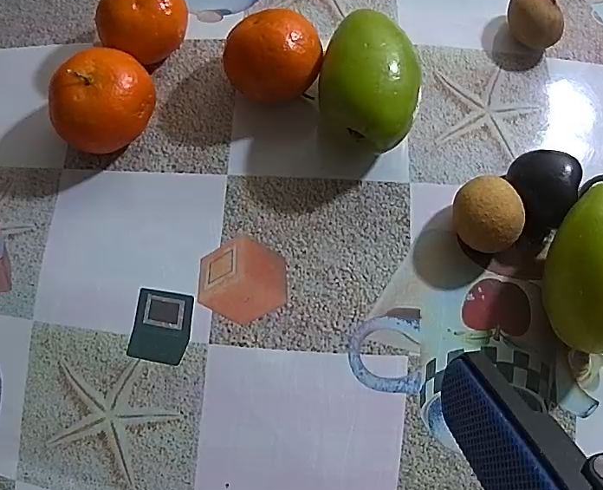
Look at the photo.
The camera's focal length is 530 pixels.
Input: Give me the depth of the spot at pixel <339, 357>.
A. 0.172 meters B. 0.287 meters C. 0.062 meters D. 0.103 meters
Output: A. 0.172 meters
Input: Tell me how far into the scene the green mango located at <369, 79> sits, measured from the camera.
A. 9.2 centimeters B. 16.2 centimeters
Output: B. 16.2 centimeters
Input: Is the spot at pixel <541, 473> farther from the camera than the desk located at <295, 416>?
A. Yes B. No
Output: B. No
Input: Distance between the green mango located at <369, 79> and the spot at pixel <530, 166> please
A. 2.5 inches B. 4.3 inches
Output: A. 2.5 inches
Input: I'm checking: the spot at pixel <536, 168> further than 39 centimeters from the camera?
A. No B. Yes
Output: A. No
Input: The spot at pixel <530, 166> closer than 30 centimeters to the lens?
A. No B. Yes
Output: B. Yes
